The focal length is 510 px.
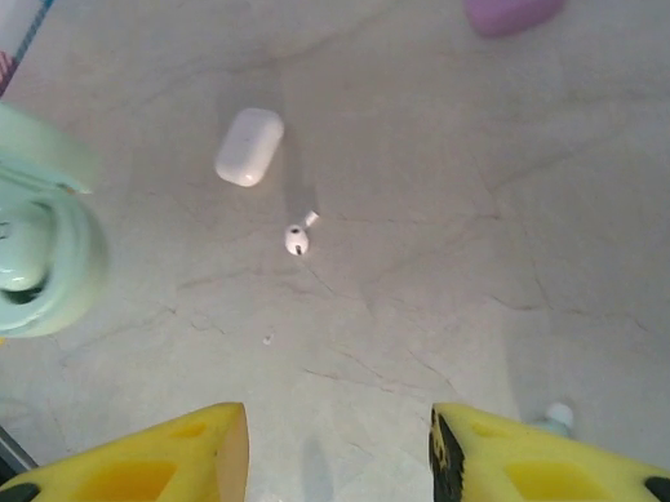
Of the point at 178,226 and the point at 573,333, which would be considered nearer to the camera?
the point at 573,333

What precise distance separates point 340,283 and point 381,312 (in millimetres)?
35

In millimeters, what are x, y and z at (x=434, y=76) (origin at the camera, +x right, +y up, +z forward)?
(66, 116, 334)

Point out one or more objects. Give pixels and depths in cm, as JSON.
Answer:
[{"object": "white earbud", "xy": [297, 238], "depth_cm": 32.5}, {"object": "white case", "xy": [247, 147], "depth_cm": 36.3}]

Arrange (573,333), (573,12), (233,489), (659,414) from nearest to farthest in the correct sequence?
(233,489) < (659,414) < (573,333) < (573,12)

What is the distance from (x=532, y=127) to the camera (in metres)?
0.293

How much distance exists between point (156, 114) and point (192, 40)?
7.9 cm

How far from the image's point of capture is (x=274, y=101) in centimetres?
39.4

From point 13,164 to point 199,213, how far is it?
0.277 m

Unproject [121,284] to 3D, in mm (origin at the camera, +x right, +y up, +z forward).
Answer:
(-173, -27, 409)

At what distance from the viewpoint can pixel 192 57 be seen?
1.509ft

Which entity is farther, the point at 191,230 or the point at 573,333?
the point at 191,230

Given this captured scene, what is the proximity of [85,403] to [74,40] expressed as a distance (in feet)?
1.379

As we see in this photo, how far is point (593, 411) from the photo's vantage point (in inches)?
9.37

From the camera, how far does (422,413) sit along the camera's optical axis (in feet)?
0.895

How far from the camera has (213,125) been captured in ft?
1.370

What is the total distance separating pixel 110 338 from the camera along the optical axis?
396 millimetres

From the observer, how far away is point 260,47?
422 millimetres
